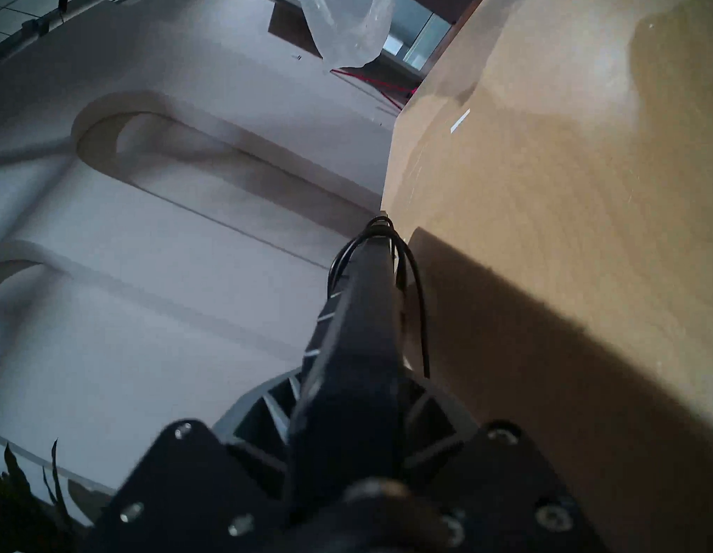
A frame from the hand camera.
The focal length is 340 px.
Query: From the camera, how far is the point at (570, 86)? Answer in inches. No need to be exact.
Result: ~12 inches
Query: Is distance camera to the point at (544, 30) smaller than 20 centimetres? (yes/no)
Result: No
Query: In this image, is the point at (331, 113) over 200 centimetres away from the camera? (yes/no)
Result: Yes
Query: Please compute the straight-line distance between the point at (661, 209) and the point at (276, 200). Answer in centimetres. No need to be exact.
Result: ~225 centimetres
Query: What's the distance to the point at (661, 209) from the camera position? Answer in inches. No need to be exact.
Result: ~7 inches
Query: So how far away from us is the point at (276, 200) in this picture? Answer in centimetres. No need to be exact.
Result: ~226 centimetres
